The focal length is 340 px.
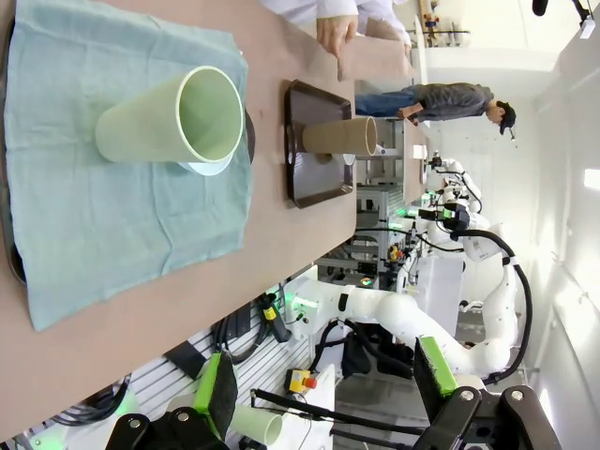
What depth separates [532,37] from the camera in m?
3.036

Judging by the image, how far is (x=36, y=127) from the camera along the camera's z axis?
259 mm

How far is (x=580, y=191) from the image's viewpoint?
2.964m

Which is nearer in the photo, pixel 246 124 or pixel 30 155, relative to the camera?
pixel 30 155

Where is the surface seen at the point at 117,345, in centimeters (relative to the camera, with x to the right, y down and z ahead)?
(-23.3, 14.8, 37.9)

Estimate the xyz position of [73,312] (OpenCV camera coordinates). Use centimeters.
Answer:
(-25.7, 9.4, 32.3)

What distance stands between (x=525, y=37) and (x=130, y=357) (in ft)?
15.827

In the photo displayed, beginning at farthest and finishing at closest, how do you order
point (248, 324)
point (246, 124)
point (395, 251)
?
point (395, 251)
point (248, 324)
point (246, 124)

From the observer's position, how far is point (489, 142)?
417.5 centimetres

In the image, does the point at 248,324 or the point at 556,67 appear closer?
the point at 248,324

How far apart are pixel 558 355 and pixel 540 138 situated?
2989 mm

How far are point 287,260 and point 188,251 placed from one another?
12.83 inches

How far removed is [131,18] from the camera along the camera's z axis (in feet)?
1.057

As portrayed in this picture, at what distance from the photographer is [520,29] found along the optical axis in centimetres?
308.1

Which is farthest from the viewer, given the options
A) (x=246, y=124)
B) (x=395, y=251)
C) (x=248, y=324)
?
(x=395, y=251)

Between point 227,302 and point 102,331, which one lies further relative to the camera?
point 227,302

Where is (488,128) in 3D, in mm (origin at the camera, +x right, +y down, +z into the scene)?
(2662, -1423, 4125)

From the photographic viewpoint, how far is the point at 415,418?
3245 millimetres

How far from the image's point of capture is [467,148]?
4.363m

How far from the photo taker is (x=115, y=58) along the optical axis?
332 millimetres

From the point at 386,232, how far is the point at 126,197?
87.46 inches

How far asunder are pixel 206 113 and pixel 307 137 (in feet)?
1.527

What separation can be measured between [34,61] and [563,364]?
4.633 m
